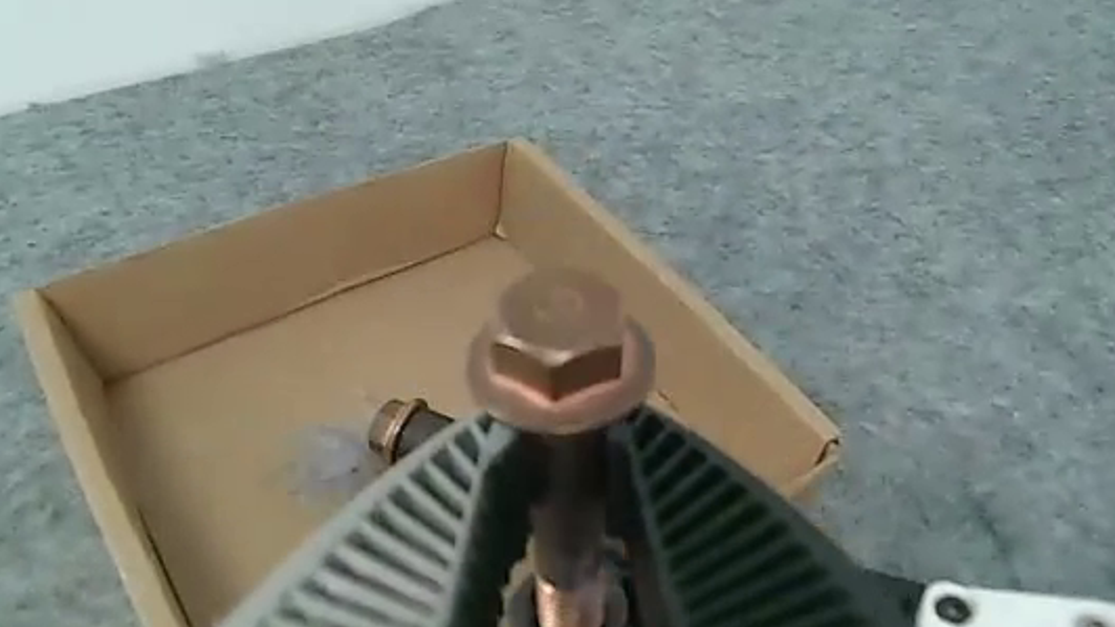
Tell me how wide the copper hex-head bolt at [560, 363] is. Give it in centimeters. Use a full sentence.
The real width of the copper hex-head bolt at [560, 363] is roughly 2.0 cm.

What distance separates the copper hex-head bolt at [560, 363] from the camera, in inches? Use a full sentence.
The z-distance from the camera to the copper hex-head bolt at [560, 363] is 4.2 in.

